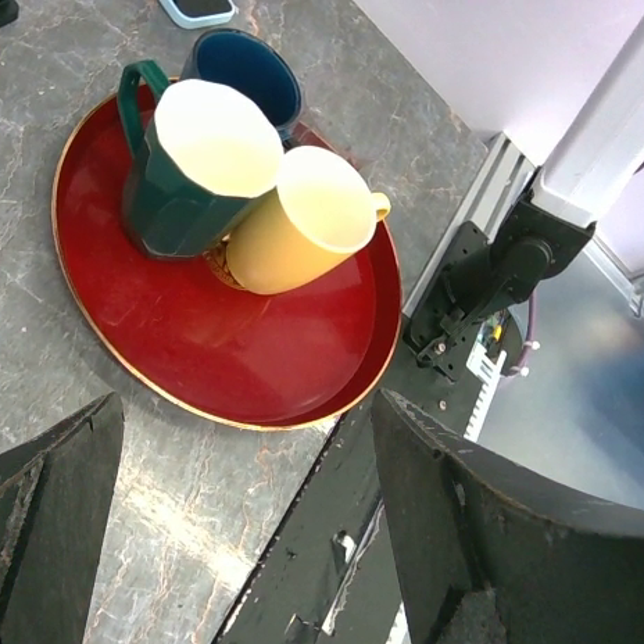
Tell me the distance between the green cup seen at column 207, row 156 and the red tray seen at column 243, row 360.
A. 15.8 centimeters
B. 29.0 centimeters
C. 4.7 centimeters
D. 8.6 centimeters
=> A.
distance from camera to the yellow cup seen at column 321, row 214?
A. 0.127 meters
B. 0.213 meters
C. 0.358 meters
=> C.
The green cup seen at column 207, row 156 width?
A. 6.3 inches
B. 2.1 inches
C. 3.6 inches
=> C.
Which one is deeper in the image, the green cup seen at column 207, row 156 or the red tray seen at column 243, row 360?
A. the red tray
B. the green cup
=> A.
